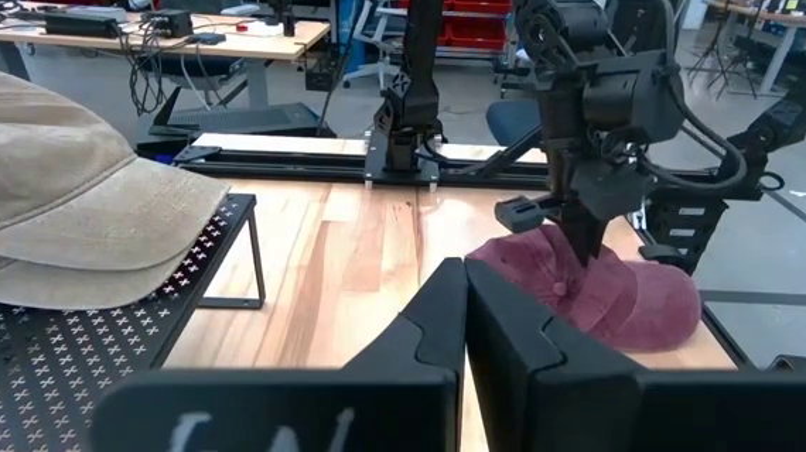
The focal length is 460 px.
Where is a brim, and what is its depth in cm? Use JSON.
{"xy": [125, 226], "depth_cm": 31.3}
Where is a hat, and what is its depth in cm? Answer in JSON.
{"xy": [629, 301], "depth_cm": 49.0}
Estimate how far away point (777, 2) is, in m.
3.595
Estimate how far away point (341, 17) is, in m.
3.738
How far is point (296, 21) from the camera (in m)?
2.406
